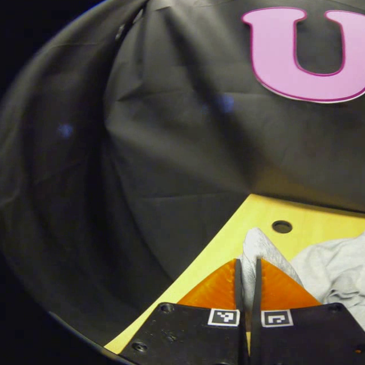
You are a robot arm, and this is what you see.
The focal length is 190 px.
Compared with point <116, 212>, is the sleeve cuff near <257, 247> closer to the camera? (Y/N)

Y

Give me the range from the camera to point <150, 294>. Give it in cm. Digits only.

72.0

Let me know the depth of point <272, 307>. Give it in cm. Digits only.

6.2

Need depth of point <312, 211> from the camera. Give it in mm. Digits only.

405

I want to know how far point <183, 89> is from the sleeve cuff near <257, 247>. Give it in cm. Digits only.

46.5

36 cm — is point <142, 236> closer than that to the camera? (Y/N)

N

